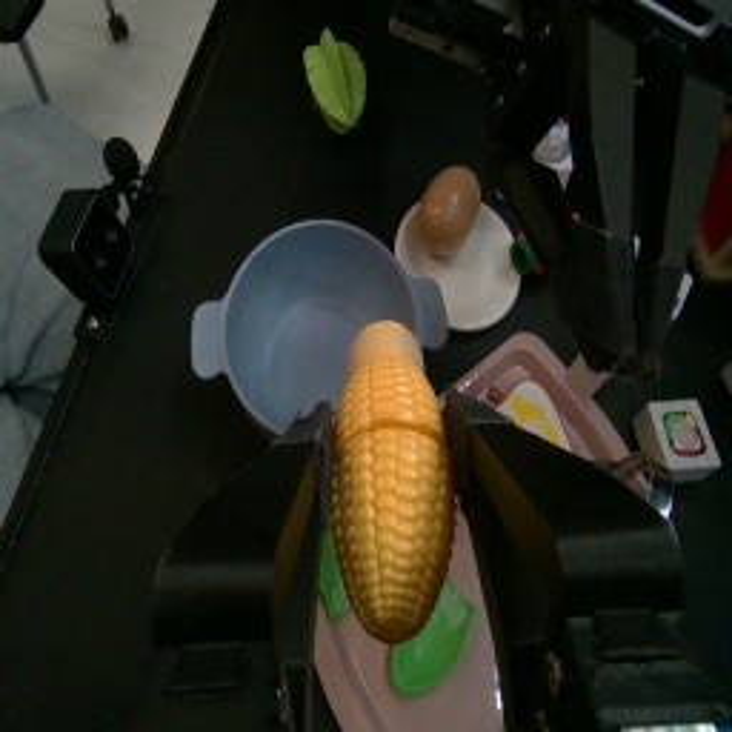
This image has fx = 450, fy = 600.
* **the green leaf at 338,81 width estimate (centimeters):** 5.0
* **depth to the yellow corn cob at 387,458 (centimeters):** 11.7
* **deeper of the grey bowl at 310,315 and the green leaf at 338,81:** green leaf
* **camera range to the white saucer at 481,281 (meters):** 0.345
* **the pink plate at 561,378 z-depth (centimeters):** 30.8
